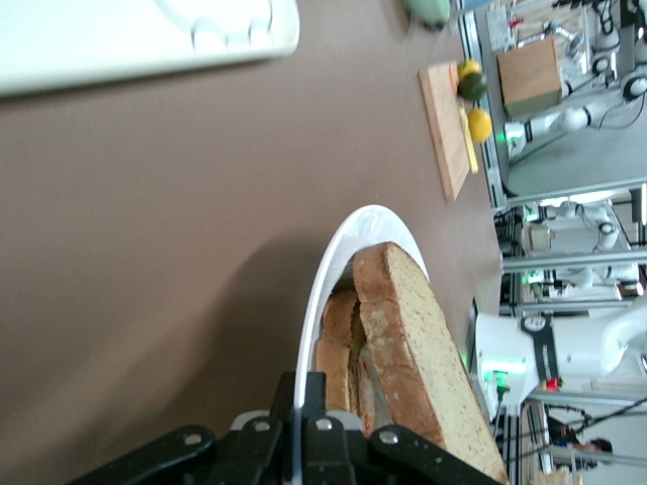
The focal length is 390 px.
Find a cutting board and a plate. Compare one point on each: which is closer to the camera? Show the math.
Cutting board: at (441, 101), depth ≈ 72.4 cm
Plate: at (374, 224), depth ≈ 22.2 cm
Comparison: 22.2 < 72.4
Closer to the camera: plate
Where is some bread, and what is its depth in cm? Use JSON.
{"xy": [423, 376], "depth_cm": 16.0}
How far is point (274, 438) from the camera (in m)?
0.113
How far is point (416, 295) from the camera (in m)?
0.204
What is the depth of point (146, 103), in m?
0.185
